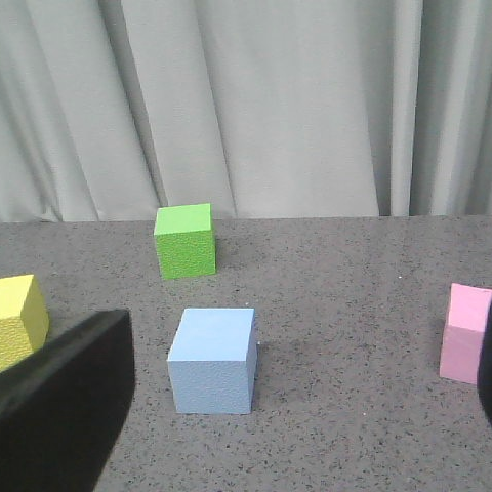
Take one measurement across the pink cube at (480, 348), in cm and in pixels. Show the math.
Real size ≈ 8.3 cm
Edges: (474, 384), (490, 289)
Apparent size = √((490 − 474)² + (384 − 289)²) = 96 px
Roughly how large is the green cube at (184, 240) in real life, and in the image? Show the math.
Real size ≈ 8.0 cm
Edges: (181, 206), (188, 276)
Apparent size = √((188 − 181)² + (276 − 206)²) = 70 px
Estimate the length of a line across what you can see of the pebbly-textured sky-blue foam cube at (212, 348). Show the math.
Real size ≈ 8.3 cm
Edges: (212, 309), (212, 413)
Apparent size = 413 − 309 = 104 px
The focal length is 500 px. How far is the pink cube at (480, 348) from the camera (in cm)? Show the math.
Depth = focal length × real size / apparent size = 500 × 8.3 / 96 = 43.2 cm
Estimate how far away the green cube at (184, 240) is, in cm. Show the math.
Depth = focal length × real size / apparent size = 500 × 8.0 / 70 = 57.1 cm
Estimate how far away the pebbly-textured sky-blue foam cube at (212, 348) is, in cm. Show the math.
Depth = focal length × real size / apparent size = 500 × 8.3 / 104 = 39.9 cm
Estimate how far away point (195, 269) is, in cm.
57.0
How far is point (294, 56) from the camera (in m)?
0.597
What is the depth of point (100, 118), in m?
0.613
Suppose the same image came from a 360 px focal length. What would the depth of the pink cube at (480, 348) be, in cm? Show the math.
Depth = focal length × real size / apparent size = 360 × 8.3 / 96 = 31.1 cm
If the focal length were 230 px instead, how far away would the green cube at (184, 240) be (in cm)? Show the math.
Depth = focal length × real size / apparent size = 230 × 8.0 / 70 = 26.3 cm
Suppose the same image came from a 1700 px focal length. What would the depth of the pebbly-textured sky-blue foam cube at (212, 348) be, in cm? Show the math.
Depth = focal length × real size / apparent size = 1700 × 8.3 / 104 = 135.7 cm
